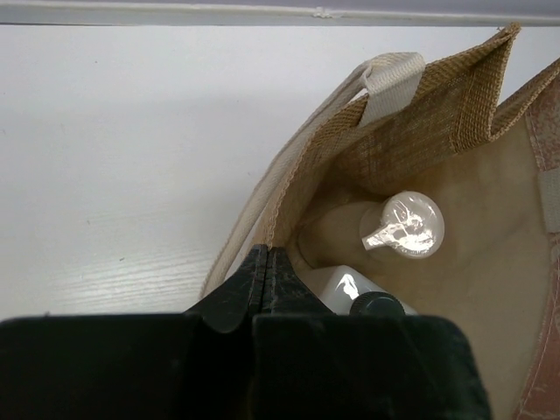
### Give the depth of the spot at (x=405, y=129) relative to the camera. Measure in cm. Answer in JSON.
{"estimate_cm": 24}

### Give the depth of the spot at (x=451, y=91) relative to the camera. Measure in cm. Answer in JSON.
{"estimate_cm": 20}

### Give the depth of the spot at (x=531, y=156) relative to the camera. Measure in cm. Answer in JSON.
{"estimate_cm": 21}

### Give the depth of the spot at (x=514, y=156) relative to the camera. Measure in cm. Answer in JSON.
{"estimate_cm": 22}

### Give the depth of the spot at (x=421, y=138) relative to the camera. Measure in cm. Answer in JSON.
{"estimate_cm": 24}

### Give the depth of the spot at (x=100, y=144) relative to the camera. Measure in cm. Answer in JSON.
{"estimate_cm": 38}

